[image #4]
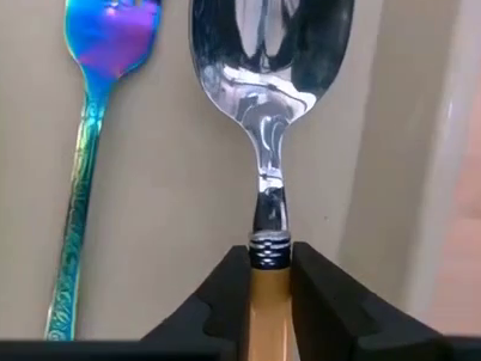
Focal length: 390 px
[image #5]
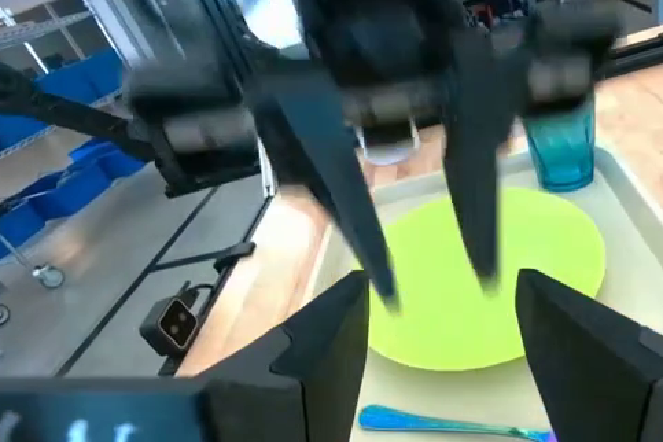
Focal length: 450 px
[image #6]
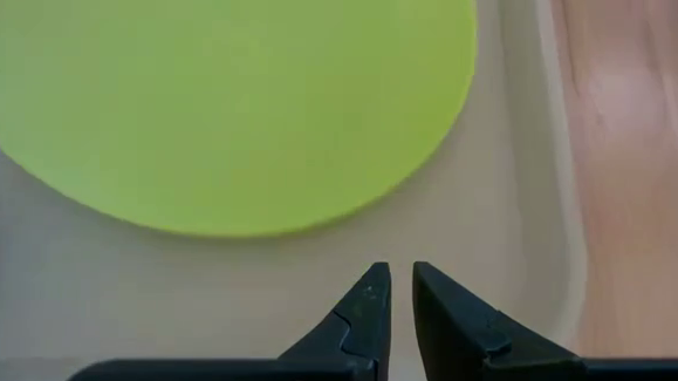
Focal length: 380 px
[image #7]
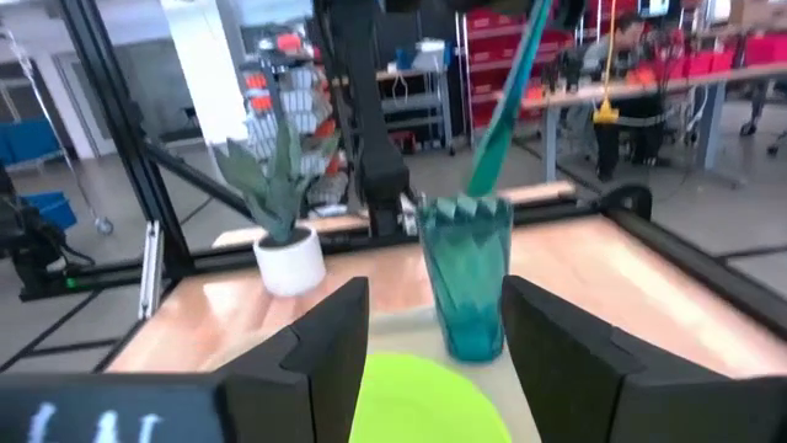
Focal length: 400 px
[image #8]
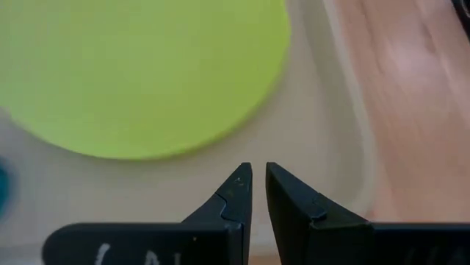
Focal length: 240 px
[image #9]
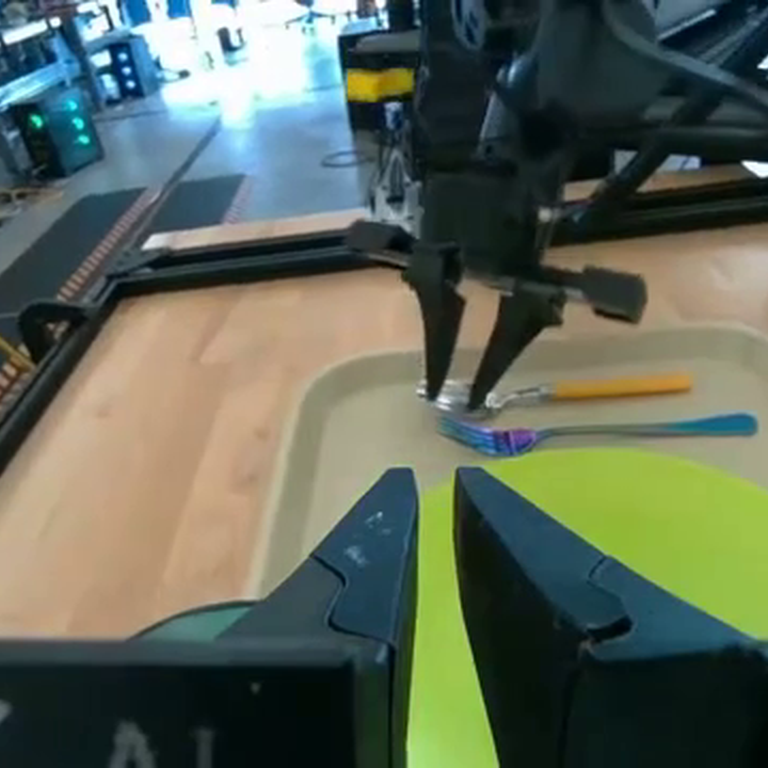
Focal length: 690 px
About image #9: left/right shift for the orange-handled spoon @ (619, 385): Right 168 millimetres
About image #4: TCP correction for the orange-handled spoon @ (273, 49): Right 2 millimetres; up 55 millimetres
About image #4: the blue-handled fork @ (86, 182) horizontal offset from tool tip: Left 50 millimetres
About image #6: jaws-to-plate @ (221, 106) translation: Left 82 millimetres; up 42 millimetres; forward 98 millimetres
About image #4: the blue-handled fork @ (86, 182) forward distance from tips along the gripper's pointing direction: 10 millimetres
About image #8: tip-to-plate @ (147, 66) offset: Left 89 millimetres; up 41 millimetres; forward 118 millimetres
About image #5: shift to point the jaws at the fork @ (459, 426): Right 32 millimetres; down 199 millimetres
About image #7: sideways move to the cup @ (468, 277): Right 54 millimetres
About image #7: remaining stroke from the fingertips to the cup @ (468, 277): 226 millimetres
